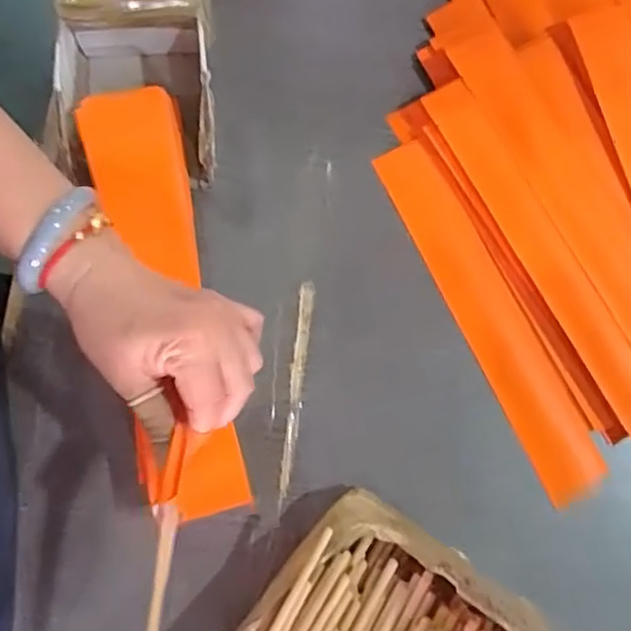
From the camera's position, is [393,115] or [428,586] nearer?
[428,586]

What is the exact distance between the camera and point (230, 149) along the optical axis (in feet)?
1.532

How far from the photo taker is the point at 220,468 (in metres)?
0.382

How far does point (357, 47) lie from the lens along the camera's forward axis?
0.493 meters

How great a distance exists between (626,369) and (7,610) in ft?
1.361

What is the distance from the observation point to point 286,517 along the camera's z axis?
0.434m

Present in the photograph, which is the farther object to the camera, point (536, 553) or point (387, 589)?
point (536, 553)

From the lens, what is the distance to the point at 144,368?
341mm

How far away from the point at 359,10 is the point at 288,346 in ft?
0.935

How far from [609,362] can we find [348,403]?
18.9 cm

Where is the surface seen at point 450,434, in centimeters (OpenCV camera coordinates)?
(9.7, 8.5, 45.6)

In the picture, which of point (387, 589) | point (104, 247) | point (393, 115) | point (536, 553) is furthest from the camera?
point (393, 115)

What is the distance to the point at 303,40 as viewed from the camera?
0.494 metres

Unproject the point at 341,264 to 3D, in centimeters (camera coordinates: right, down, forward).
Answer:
(2.0, -4.0, 47.1)

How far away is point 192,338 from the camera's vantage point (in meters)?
0.329

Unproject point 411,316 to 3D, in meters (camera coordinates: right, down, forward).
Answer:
(0.072, 0.000, 0.468)

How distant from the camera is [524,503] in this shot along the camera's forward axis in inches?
17.46

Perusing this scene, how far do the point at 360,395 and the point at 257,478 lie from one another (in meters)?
0.093

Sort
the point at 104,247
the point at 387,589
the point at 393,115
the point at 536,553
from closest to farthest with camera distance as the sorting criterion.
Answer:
the point at 104,247, the point at 387,589, the point at 536,553, the point at 393,115

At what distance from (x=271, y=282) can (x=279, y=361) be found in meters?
0.062

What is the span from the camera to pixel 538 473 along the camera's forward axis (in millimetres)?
450

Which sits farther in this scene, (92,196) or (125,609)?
(125,609)

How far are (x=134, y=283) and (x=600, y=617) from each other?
372 millimetres
